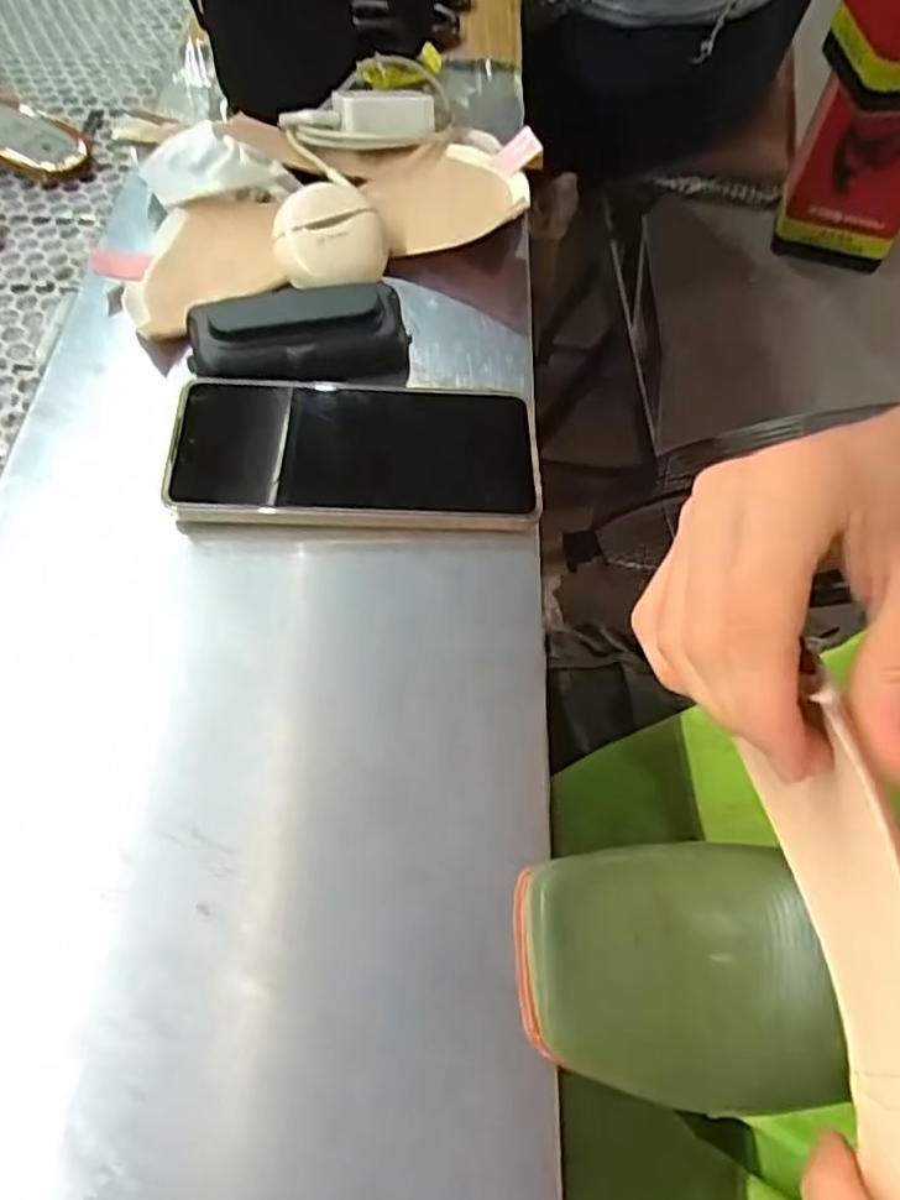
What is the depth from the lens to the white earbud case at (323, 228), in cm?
39.3
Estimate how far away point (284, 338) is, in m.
0.357
